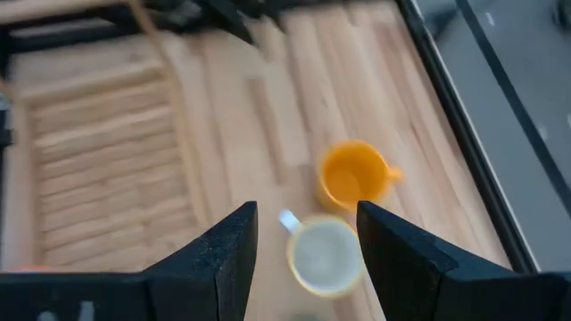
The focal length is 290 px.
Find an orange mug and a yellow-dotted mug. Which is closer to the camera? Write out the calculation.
Orange mug: at (358, 176), depth: about 44.2 cm
Yellow-dotted mug: at (326, 263), depth: about 33.5 cm
Compare the depths: 33.5 < 44.2
Closer: yellow-dotted mug
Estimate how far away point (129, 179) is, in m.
0.444
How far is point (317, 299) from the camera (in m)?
0.403
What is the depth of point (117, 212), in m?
0.428
